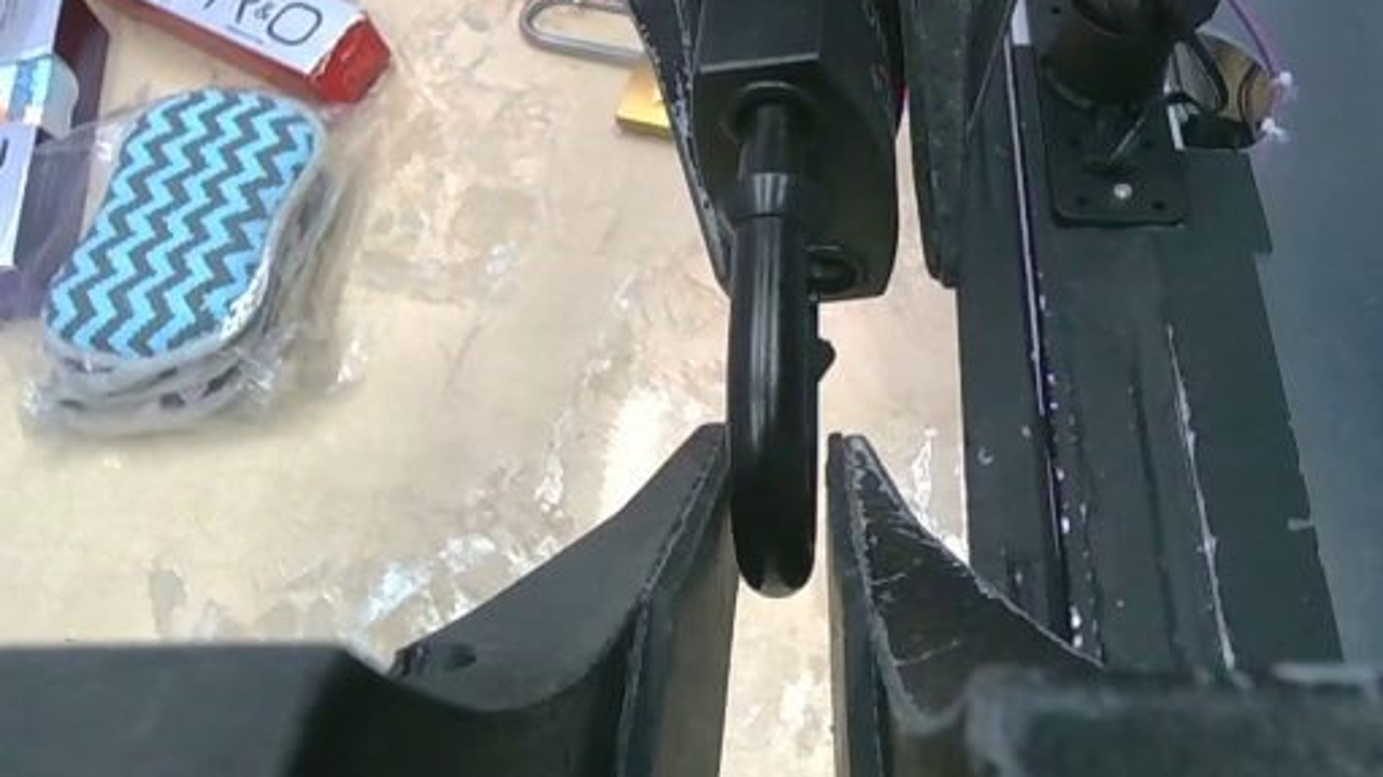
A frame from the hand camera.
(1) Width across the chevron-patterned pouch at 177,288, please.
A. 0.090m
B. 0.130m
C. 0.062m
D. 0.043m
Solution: A
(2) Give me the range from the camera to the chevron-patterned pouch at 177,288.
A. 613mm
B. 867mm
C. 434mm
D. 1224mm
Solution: C
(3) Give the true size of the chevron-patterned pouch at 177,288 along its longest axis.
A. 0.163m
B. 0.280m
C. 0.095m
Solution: A
